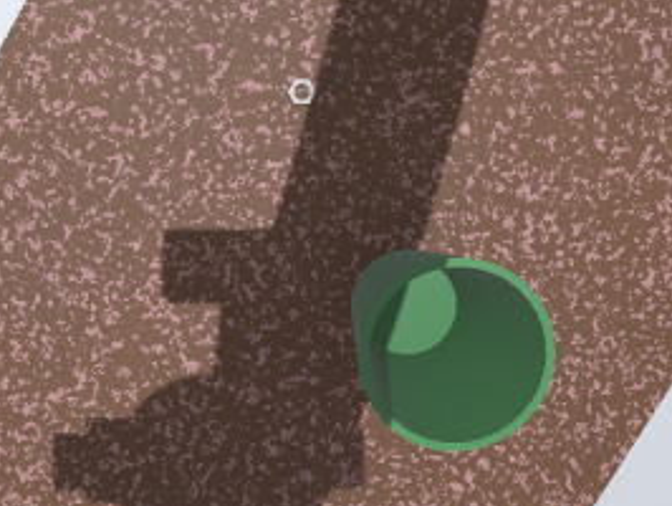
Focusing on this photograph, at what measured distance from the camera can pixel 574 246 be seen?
0.509 m

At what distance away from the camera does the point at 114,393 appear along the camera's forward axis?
0.495 meters

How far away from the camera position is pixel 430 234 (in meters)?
0.501

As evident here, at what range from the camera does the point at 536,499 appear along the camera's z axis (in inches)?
20.52

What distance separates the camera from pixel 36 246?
484 mm

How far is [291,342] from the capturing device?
0.501 m

